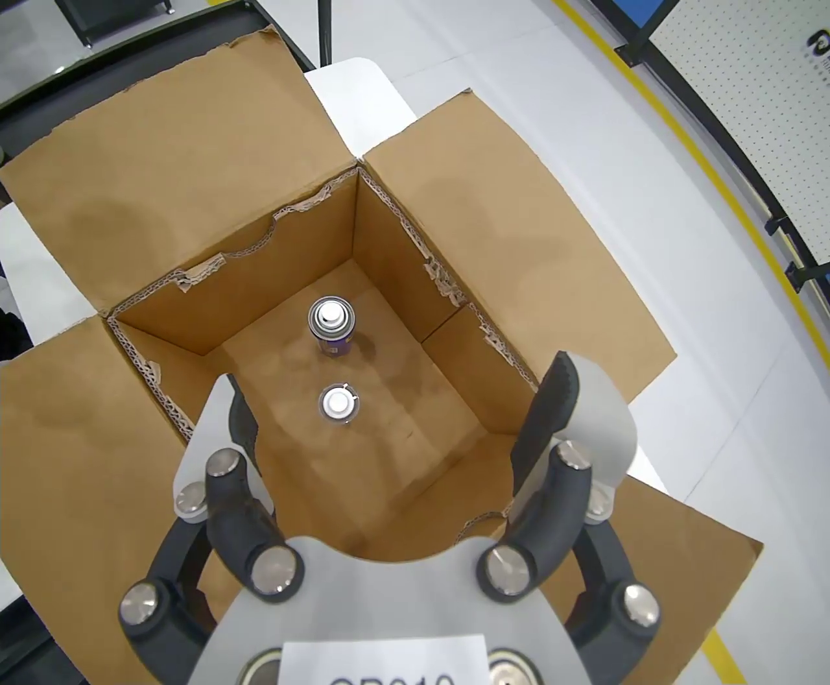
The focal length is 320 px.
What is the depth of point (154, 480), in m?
0.20
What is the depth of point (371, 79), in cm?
47.8
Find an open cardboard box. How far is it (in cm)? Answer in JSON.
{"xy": [552, 261], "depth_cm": 26.0}
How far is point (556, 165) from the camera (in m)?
1.28
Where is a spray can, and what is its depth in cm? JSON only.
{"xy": [332, 321], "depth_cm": 28.7}
